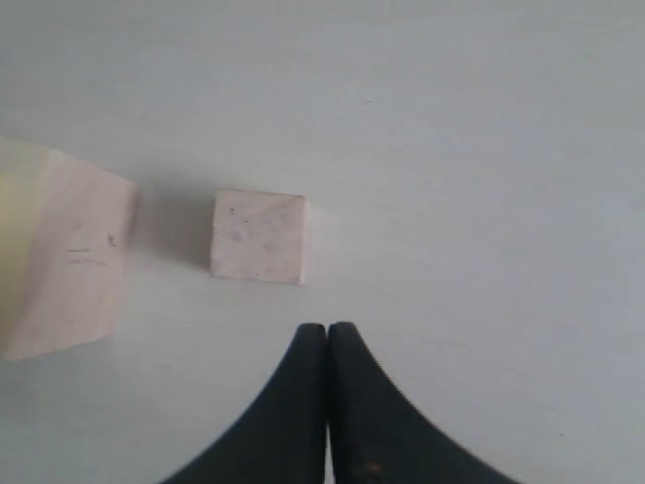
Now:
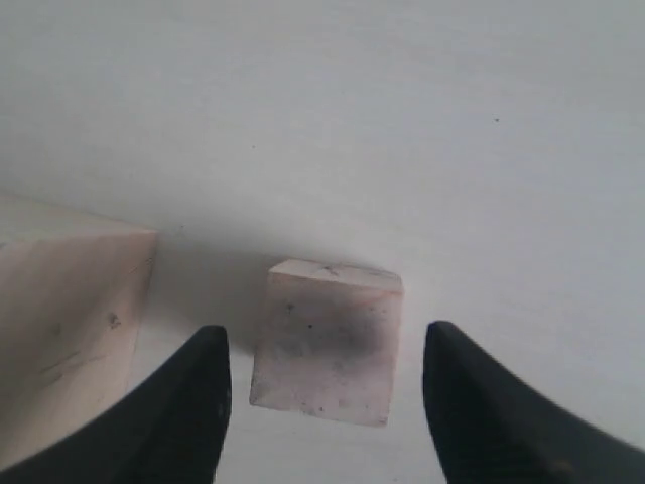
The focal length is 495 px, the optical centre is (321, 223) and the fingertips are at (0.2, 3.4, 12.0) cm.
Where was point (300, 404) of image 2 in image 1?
[243, 273]
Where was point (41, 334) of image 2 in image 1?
[68, 223]
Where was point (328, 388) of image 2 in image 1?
[260, 261]
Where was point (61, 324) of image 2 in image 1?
[80, 223]
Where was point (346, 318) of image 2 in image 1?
[269, 214]
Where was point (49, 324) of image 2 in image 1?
[73, 219]
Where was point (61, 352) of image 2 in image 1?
[80, 244]
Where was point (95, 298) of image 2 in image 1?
[100, 216]
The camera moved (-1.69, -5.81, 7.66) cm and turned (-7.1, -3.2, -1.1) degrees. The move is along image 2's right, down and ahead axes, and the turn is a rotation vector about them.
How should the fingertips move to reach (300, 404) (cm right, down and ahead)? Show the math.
In image 1: (243, 273)
Lens distortion: small
Without the rotation = (243, 273) rotated by (7.1, 3.2, 1.1) degrees = (271, 210)
Parallax in y = 210 − 404 = -194 px
Pixels from centre = 210 − 223 = -13 px
Depth = (focal length × move down − pixels from centre × move ahead) / parallax = (495 × (-5.81) − (-13) × 7.66) / (-194) = (-2875.95 − (-99.58)) / (-194) = -2776.37 / (-194) = 14.3 cm
Right of the camera = (x − centre x) × depth / focal length = (300 − 321) × 14.3 / 495 = -0.6 cm
Down from the camera = (y − centre y) × depth / focal length = (404 − 223) × 14.3 / 495 = 5.2 cm
Offset = (right, down, depth) − fingertips = (-0.6, 5.2, 14.3) − (0.2, 3.4, 12.0) = (-0.8, 1.8, 2.3) cm
Is that point where the fingertips would close? no
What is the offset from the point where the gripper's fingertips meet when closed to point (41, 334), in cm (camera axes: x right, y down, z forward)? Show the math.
In image 1: (68, 223)
Lens distortion: small
Without the rotation = (68, 223) rotated by (7.1, 3.2, 1.1) degrees = (101, 158)
Parallax in y = 158 − 334 = -176 px
Pixels from centre = 158 − 223 = -65 px
Depth = (focal length × move down − pixels from centre × move ahead) / parallax = (495 × (-5.81) − (-65) × 7.66) / (-176) = (-2875.95 − (-497.9)) / (-176) = -2378.05 / (-176) = 13.5 cm
Right of the camera = (x − centre x) × depth / focal length = (41 − 321) × 13.5 / 495 = -7.6 cm
Down from the camera = (y − centre y) × depth / focal length = (334 − 223) × 13.5 / 495 = 3.0 cm
Offset = (right, down, depth) − fingertips = (-7.6, 3.0, 13.5) − (0.2, 3.4, 12.0) = (-7.8, -0.4, 1.5) cm
Is that point where the fingertips would close? no
